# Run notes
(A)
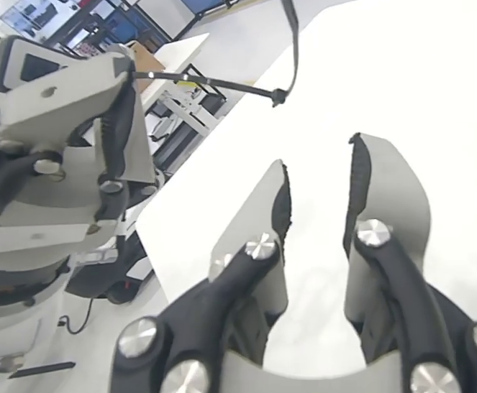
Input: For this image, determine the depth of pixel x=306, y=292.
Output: 279 mm.
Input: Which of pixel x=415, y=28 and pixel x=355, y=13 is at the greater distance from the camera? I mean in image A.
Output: Pixel x=355, y=13.
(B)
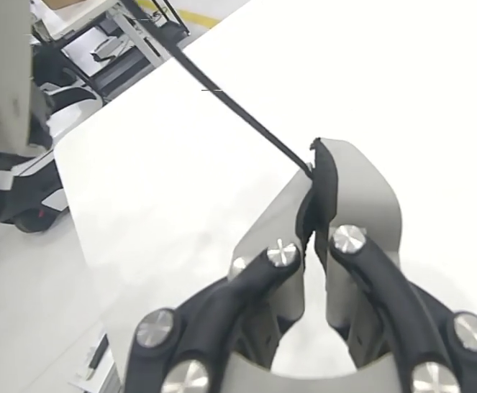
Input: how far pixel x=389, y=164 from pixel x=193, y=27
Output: 2321 mm.
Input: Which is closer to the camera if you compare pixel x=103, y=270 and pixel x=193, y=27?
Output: Pixel x=103, y=270.
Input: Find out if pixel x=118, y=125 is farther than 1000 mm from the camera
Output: No.
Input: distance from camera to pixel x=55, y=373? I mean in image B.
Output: 1269 mm.
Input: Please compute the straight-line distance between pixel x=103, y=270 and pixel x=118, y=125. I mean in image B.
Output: 239 mm.
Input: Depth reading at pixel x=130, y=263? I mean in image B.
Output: 319 mm.
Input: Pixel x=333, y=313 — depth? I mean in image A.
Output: 249 mm.
